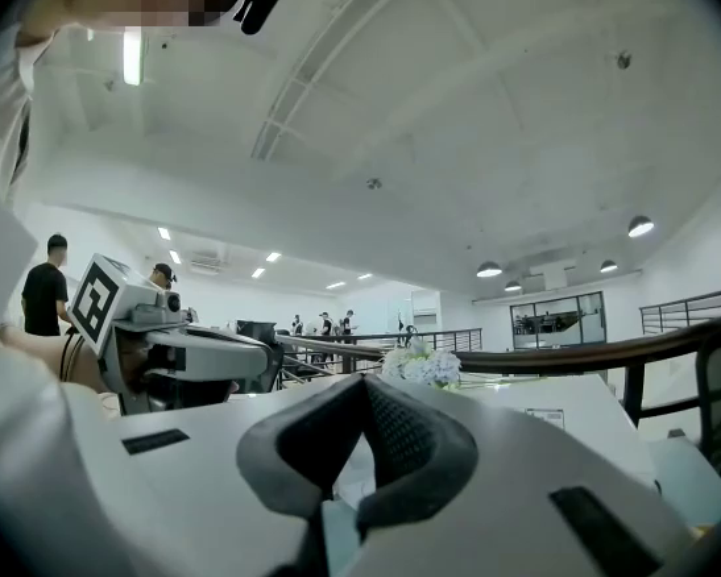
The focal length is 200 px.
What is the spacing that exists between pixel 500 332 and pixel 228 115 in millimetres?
8677

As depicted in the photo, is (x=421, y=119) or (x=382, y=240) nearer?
(x=421, y=119)

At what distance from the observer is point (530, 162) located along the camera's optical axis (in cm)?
215.1

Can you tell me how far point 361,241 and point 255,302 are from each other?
4871 millimetres

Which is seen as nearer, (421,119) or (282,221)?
(421,119)

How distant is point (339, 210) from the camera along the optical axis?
3.013 m

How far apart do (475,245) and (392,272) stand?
9.201 ft

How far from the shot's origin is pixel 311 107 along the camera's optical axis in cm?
170.5

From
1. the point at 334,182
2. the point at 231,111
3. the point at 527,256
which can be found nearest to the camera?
the point at 231,111

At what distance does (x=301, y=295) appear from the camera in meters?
6.987

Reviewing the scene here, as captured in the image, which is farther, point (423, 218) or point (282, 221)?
point (423, 218)

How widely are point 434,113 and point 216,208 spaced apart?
113.73 inches

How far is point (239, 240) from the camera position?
2.259 meters

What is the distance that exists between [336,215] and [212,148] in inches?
79.95

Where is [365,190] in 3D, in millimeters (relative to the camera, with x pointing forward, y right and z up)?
(3156, 79, 1675)

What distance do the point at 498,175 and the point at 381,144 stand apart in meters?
2.044

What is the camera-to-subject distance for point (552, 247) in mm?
4300

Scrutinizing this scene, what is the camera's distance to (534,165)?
2173 mm

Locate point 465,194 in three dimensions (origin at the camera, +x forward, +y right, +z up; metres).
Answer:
(3.069, 1.893, 1.683)

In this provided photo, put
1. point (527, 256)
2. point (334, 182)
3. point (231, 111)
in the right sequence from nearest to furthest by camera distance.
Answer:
1. point (231, 111)
2. point (334, 182)
3. point (527, 256)

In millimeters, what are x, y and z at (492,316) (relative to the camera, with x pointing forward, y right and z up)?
(6288, 4690, -1079)

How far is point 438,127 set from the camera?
1.921 metres

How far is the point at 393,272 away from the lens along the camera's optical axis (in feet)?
12.135
